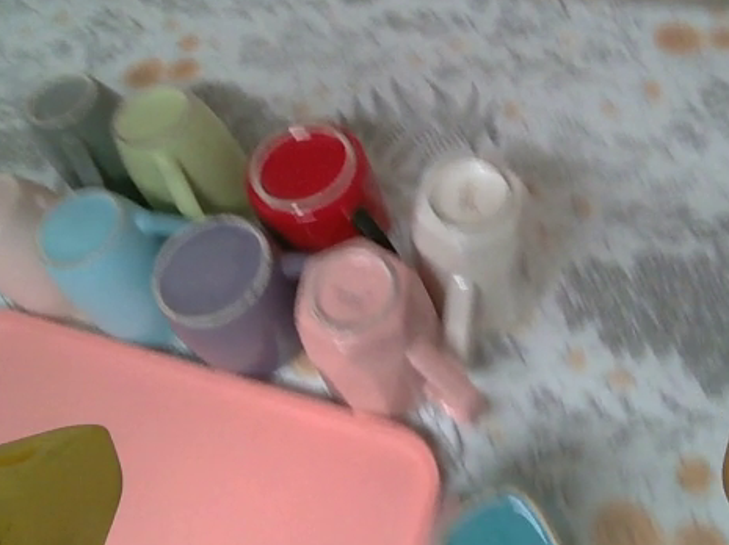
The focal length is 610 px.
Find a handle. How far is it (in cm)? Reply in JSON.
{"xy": [460, 295], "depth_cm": 34.8}
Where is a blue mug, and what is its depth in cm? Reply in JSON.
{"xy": [101, 241], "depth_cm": 36.6}
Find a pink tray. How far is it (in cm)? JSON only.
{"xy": [264, 490], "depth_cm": 37.4}
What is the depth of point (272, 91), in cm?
56.0
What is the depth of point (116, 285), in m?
0.376
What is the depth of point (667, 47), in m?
0.529
